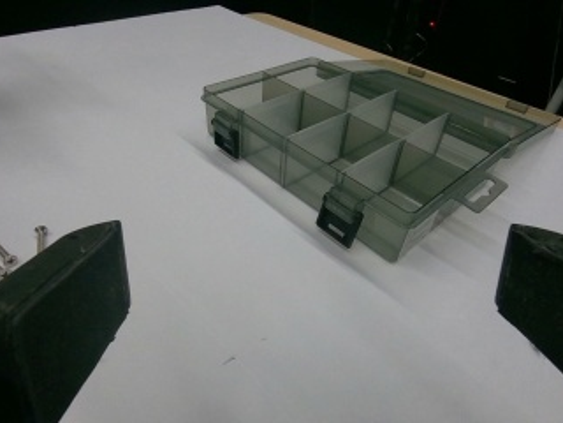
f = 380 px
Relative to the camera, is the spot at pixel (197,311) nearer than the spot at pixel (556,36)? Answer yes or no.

yes

